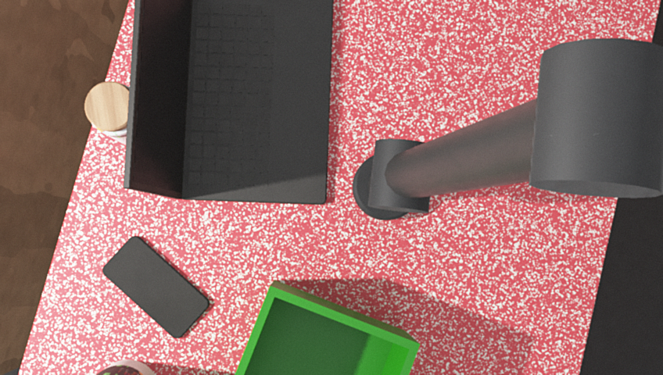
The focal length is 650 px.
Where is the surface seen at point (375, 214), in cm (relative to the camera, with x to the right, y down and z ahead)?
(6.1, 3.7, 89.5)

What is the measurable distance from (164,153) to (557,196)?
55.9 centimetres

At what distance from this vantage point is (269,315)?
910 mm

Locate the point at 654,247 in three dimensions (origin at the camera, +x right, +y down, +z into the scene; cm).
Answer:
(93.3, 17.3, 186.4)

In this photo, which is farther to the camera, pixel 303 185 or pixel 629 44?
pixel 303 185

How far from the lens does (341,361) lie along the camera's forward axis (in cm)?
90.9

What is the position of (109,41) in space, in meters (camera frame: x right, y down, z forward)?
(-0.592, -0.391, 1.723)

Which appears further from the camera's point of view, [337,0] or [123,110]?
[337,0]

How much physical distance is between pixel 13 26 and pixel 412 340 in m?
0.96

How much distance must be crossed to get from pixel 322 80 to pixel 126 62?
285 mm

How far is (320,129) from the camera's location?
0.93m

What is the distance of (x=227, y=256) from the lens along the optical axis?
91.7 centimetres

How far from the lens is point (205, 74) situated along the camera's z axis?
3.029ft

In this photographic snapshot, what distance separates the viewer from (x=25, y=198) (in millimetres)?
1464

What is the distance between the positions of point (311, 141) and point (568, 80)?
58.6cm

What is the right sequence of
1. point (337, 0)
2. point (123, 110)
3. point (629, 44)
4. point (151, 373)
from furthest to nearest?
point (337, 0)
point (151, 373)
point (123, 110)
point (629, 44)

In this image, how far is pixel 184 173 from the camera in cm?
91.2

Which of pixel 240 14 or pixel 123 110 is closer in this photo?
pixel 123 110

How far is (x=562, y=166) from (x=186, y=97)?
2.177 ft

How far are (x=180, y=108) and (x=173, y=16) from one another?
0.403ft

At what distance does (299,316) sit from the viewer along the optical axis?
911 mm

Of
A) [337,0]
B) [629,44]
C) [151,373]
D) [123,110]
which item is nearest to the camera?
[629,44]

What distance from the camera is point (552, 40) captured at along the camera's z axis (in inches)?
37.91
